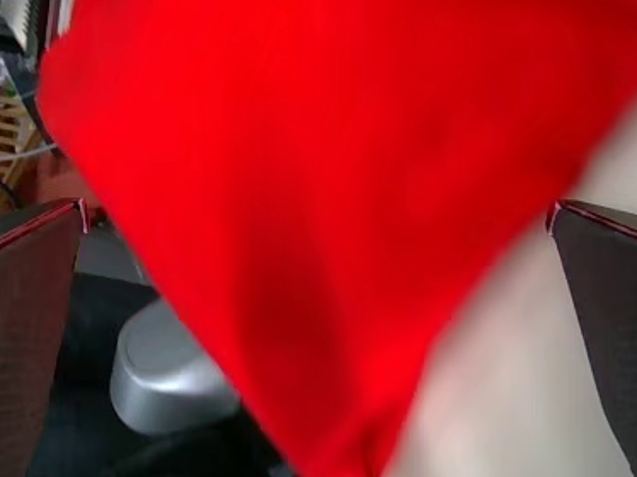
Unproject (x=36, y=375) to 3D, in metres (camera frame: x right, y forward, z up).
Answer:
(-0.035, 0.083, -0.017)

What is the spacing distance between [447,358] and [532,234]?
0.028 metres

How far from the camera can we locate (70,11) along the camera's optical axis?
9.79 inches

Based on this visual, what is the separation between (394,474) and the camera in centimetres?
13.1

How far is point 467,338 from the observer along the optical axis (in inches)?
4.64

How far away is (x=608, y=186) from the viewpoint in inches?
3.99

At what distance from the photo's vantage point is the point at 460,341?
0.390 feet

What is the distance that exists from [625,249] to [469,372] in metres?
0.044

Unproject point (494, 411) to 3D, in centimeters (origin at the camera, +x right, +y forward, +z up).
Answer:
(2.9, 11.6, -2.9)

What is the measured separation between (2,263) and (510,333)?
0.078m

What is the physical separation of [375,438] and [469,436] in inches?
0.67

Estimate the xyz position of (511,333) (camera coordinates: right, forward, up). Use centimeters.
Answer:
(3.1, 11.2, -1.5)

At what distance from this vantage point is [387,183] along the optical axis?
11.6cm

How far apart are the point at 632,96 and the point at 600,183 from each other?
0.014 m

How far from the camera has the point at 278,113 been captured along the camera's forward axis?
0.136m

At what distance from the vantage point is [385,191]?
0.382 feet

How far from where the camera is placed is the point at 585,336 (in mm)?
95
